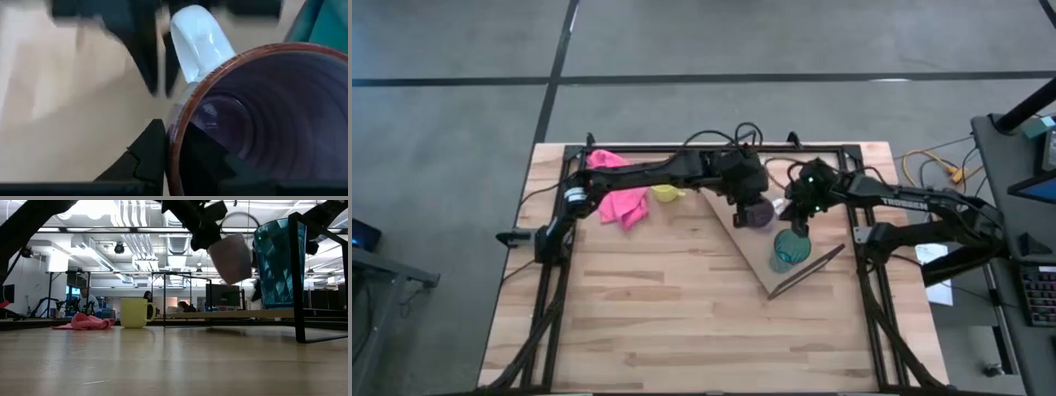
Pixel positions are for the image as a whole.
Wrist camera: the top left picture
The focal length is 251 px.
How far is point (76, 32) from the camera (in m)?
0.36
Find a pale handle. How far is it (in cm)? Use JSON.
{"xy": [199, 38], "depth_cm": 10.4}
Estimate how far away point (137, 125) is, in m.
0.27
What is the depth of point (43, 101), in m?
0.32
